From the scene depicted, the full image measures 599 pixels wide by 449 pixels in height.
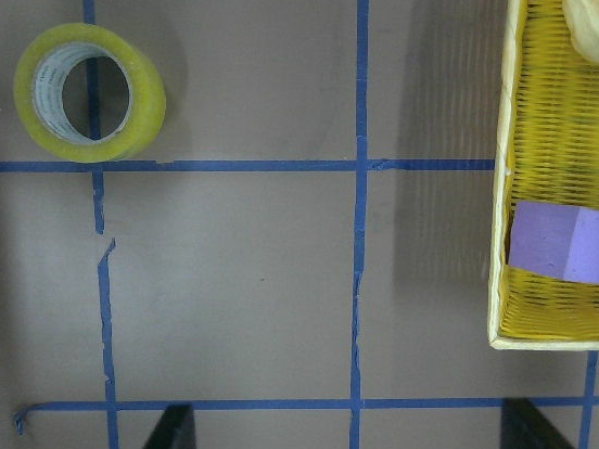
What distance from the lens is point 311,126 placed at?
46.0cm

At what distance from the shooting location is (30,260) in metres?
0.478

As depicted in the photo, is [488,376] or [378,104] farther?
[488,376]

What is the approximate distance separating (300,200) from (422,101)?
0.469ft

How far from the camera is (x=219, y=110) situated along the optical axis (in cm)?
45.8

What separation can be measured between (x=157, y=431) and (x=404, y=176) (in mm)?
377

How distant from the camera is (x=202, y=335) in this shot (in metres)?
0.487

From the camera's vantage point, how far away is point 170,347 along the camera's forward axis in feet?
1.603

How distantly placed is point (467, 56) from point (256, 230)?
247mm

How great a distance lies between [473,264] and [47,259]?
0.404 metres

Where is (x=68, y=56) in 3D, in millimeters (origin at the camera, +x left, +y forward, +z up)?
(193, 426, 141)

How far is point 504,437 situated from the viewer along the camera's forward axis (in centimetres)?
14.2

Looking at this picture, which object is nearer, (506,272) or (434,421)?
(506,272)

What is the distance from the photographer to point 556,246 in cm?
39.6

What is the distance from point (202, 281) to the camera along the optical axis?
479mm

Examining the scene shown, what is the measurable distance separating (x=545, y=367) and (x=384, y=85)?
0.317m

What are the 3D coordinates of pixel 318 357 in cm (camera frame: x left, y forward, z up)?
(-1.9, 49.0, -13.0)

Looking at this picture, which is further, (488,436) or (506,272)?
(488,436)

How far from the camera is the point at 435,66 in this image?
1.485 ft

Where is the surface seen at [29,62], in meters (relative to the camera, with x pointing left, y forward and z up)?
(0.216, 0.406, 0.130)

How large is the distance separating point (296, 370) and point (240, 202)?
0.569ft
